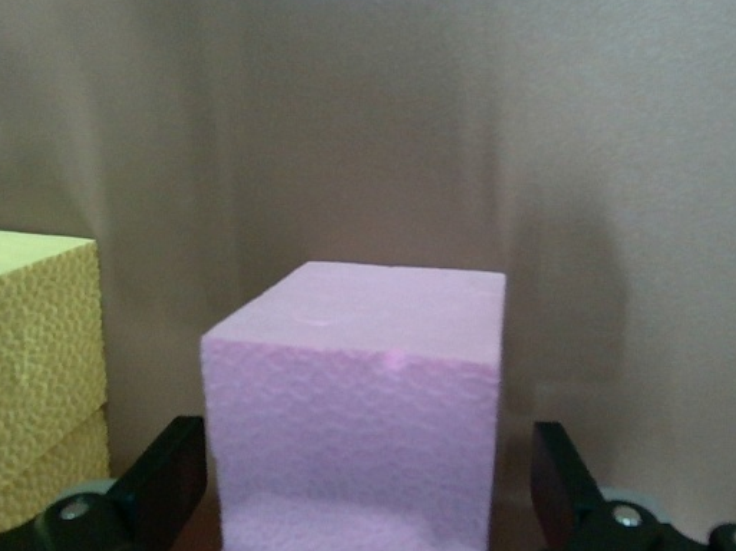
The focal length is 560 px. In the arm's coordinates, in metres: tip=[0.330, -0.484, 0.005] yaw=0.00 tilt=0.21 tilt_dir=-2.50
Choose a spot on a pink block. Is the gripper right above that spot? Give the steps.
Pink block: pixel (353, 378)
Where the gripper would land: (369, 450)
Gap right in the image ≈ 0.009 m (measured parallel to the ground, though from here the point appears left of the landing spot)
Gap up in the image ≈ 0.047 m
Image right, in the arm's axes = (cos(yaw), sin(yaw)) = (cos(0.00), sin(0.00)) = (1.000, 0.000)
Image up, in the arm's axes = (-sin(yaw), cos(yaw)) = (0.000, 1.000)
Move = gap right × image right + gap up × image up = 0.009 × (1.000, 0.000) + 0.047 × (0.000, 1.000) = (0.009, 0.047) m
Target = tip + move = (0.330, -0.484) + (0.009, 0.047) = (0.339, -0.437) m
Length of the move = √(0.009² + 0.047²) = 0.048 m
Lined up (within 0.02 m)? 0.048 ≥ 0.02, so no
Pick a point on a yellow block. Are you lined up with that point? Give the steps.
Yellow block: pixel (22, 337)
Where the gripper would land: (369, 450)
Gap right in the image ≈ -0.092 m
Gap up in the image ≈ 0.039 m
Image right, in the arm's axes = (cos(yaw), sin(yaw)) = (cos(0.00), sin(0.00)) = (1.000, 0.000)
Image up, in the arm's axes = (-sin(yaw), cos(yaw)) = (0.000, 1.000)
Move = gap right × image right + gap up × image up = -0.092 × (1.000, 0.000) + 0.039 × (0.000, 1.000) = (-0.092, 0.039) m
Target = tip + move = (0.330, -0.484) + (-0.092, 0.039) = (0.238, -0.445) m
Length of the move = √((-0.092)² + 0.039²) = 0.100 m
Lined up (within 0.02 m)? 0.100 ≥ 0.02, so no
